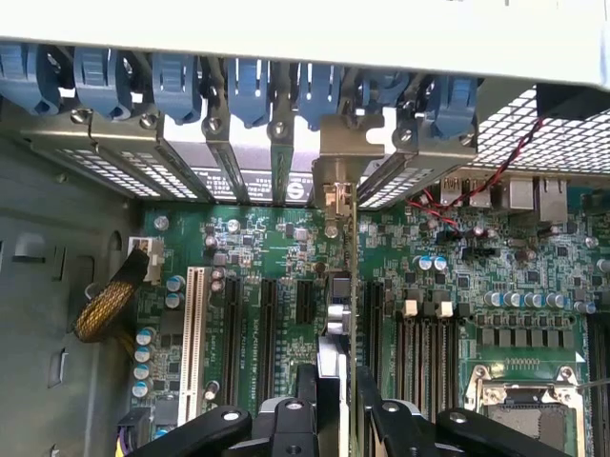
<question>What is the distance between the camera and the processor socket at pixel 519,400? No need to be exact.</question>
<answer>22 cm</answer>
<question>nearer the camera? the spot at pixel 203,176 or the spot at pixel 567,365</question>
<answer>the spot at pixel 203,176</answer>
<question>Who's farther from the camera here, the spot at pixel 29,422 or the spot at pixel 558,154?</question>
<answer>the spot at pixel 558,154</answer>
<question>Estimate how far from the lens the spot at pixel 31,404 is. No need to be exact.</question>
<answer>14 cm</answer>
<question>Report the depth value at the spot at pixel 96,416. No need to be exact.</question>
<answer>18 cm</answer>
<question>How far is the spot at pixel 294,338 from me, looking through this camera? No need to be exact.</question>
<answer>22 cm</answer>
